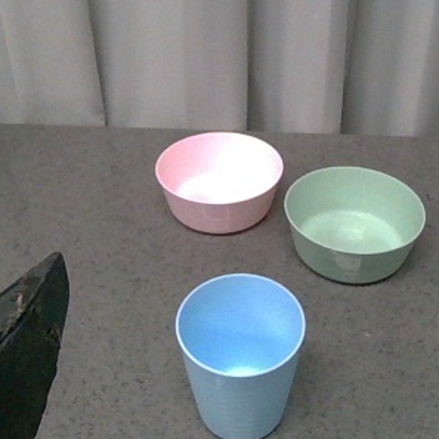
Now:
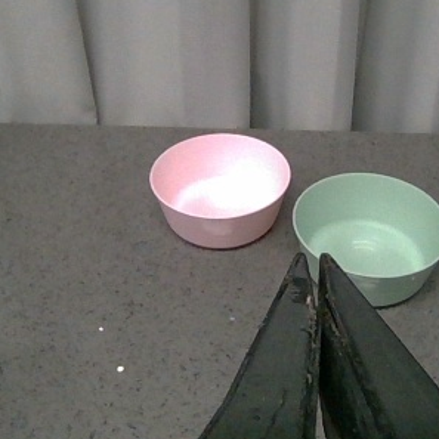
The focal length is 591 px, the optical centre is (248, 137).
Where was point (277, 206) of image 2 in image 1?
[270, 196]
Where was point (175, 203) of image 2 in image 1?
[178, 191]
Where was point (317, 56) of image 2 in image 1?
[308, 64]
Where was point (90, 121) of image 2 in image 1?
[99, 123]
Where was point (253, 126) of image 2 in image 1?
[249, 128]
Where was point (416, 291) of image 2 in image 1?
[395, 271]
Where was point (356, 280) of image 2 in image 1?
[340, 259]
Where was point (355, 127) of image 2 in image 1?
[344, 130]
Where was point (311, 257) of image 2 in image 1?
[301, 240]
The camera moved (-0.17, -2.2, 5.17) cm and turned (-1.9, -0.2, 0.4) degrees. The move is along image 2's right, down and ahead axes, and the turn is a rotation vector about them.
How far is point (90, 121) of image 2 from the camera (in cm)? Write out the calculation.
Same point in image 1: (99, 123)
Lens distortion: small
Corrected for the turn = (99, 123) rotated by (1.9, 0.2, -0.4) degrees = (101, 104)
Disparity in y = 104 - 121 = -17 px
Pixels from centre = 104 - 137 = -33 px
Depth = (focal length · move down - pixels from centre · move ahead) / disparity = (591 · (-2.2) - (-33) · 5.17) / (-17) = (-1300.2 - (-170.61)) / (-17) = -1129.59 / (-17) = 66.4 cm
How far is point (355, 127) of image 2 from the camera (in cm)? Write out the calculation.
Same point in image 1: (344, 130)
Lens distortion: small
Corrected for the turn = (344, 130) rotated by (1.9, 0.2, -0.4) degrees = (346, 110)
Disparity in y = 110 - 127 = -17 px
Pixels from centre = 110 - 137 = -27 px
Depth = (focal length · move down - pixels from centre · move ahead) / disparity = (591 · (-2.2) - (-27) · 5.17) / (-17) = (-1300.2 - (-139.59)) / (-17) = -1160.61 / (-17) = 68.3 cm
